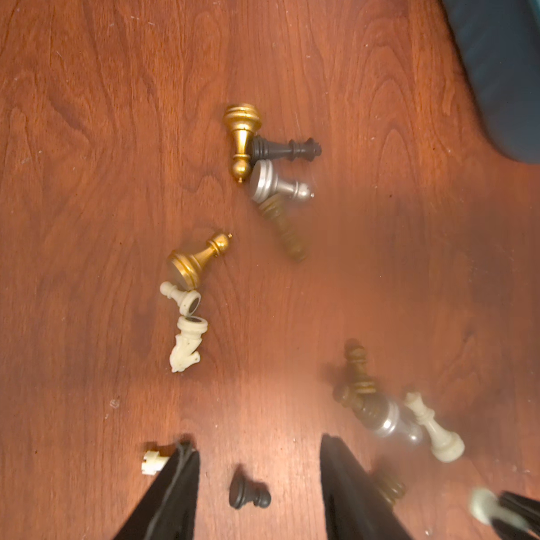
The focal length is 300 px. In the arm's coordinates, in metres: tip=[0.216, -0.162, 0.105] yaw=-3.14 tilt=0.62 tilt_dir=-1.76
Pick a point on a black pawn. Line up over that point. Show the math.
Black pawn: pixel (246, 492)
Spot straight below the gripper: (244, 380)
Gap right in the picture ≈ 0.001 m
Gap up in the picture ≈ -0.057 m
Picture right, in the arm's axes = (cos(yaw), sin(yaw)) = (cos(-3.14), sin(-3.14)) = (-1.000, -0.002)
Picture up, in the arm's axes = (-sin(yaw), cos(yaw)) = (0.002, -1.000)
Move = gap right · picture right + gap up · picture up = 0.001 · (-1.000, -0.002) + (-0.057) · (0.002, -1.000) = (-0.001, 0.057) m
Goal = tip + move = (0.216, -0.162) + (-0.001, 0.057) = (0.215, -0.105) m
Distance to move = √((-0.001)² + 0.057²) = 0.057 m
Lined up to begin with (within 0.02 m)? 0.057 ≥ 0.02, so no
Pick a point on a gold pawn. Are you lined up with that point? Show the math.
Gold pawn: pixel (243, 122)
Spot straight below the gripper: (244, 380)
Gap right in the picture ≈ -0.003 m
Gap up in the picture ≈ 0.151 m
Picture right, in the arm's axes = (cos(yaw), sin(yaw)) = (cos(-3.14), sin(-3.14)) = (-1.000, -0.002)
Picture up, in the arm's axes = (-sin(yaw), cos(yaw)) = (0.002, -1.000)
Move = gap right · picture right + gap up · picture up = -0.003 · (-1.000, -0.002) + 0.151 · (0.002, -1.000) = (0.003, -0.151) m
Goal = tip + move = (0.216, -0.162) + (0.003, -0.151) = (0.219, -0.313) m
Distance to move = √(0.003² + (-0.151)²) = 0.151 m
Lined up (within 0.02 m)? 0.151 ≥ 0.02, so no
